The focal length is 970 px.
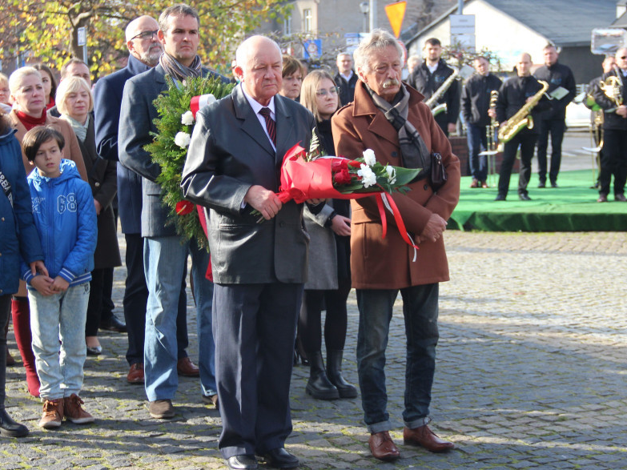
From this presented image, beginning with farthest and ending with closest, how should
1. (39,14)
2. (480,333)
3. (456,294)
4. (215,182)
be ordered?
(39,14)
(456,294)
(480,333)
(215,182)

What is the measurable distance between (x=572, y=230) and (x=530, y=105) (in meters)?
2.69

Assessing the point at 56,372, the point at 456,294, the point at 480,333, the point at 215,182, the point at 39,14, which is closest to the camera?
the point at 215,182

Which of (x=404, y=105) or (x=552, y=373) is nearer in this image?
(x=404, y=105)

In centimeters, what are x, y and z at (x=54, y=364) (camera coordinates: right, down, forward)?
(-150, 75, 562)

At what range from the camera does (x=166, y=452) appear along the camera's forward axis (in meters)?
5.06

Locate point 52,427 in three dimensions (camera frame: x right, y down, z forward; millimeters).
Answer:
(-1463, 1081, 5464)

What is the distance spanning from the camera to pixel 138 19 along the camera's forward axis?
255 inches

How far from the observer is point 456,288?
31.4 ft

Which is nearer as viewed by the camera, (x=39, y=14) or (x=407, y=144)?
(x=407, y=144)

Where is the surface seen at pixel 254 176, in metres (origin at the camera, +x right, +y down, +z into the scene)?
(-0.29, -0.28, 4.69)

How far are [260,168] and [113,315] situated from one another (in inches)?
155

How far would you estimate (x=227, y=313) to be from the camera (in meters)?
4.79

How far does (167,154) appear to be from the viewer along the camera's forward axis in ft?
16.9

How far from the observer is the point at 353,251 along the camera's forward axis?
17.0 feet

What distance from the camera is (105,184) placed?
7.36 meters

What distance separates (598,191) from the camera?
1536 centimetres

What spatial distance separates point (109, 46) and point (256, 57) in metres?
18.1

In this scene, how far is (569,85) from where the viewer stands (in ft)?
51.7

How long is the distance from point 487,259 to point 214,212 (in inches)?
274

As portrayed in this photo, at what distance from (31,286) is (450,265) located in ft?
20.4

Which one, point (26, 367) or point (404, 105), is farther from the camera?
point (26, 367)

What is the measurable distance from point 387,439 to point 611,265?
20.6 feet
